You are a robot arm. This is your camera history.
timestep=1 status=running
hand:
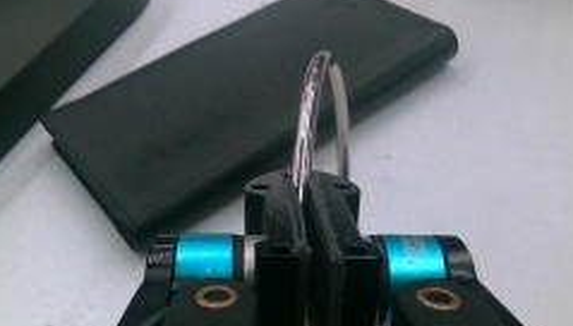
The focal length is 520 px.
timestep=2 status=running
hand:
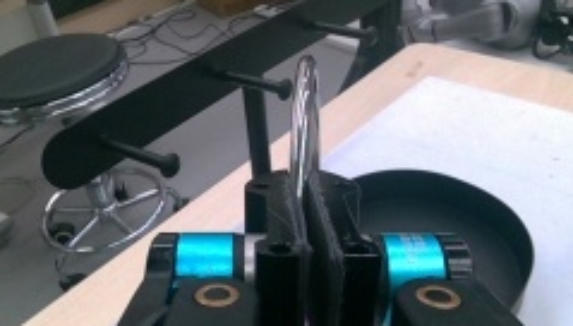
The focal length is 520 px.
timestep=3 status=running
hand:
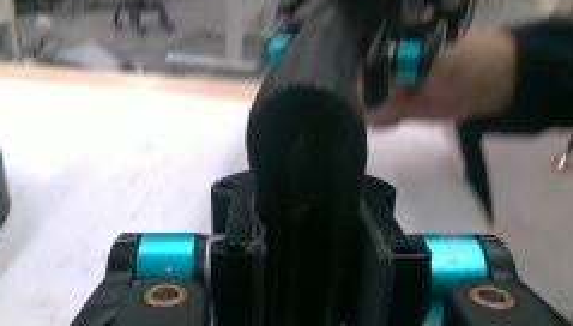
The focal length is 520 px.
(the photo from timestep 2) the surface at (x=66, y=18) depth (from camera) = 244 cm.
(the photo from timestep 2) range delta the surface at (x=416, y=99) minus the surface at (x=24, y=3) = -106 cm.
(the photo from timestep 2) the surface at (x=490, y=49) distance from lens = 191 cm.
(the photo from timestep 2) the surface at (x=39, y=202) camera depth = 151 cm.
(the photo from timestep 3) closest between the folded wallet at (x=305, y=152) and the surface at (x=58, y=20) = The folded wallet at (x=305, y=152).
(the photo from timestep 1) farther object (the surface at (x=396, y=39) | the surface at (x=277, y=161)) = The surface at (x=396, y=39).
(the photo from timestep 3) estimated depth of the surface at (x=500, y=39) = 37 cm.
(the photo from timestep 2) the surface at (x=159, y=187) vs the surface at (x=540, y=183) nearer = The surface at (x=540, y=183).
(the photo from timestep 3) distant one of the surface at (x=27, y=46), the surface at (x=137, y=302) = The surface at (x=27, y=46).
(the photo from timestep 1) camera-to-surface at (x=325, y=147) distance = 24 cm.
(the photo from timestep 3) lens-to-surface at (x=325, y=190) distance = 9 cm.
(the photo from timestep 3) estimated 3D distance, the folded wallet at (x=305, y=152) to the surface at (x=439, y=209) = 29 cm.
